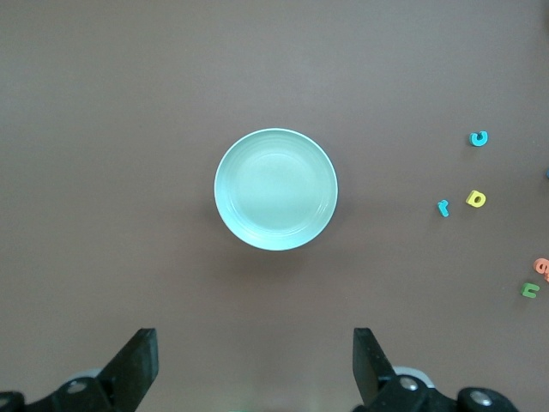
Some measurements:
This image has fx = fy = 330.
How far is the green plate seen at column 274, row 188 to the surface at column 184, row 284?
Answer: 241 millimetres
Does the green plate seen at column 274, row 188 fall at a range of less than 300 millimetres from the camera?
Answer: no
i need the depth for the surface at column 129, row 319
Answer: 618 millimetres
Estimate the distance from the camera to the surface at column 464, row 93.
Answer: 512 millimetres
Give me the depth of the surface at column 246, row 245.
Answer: 578 millimetres
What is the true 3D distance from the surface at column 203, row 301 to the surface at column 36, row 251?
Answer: 315 millimetres
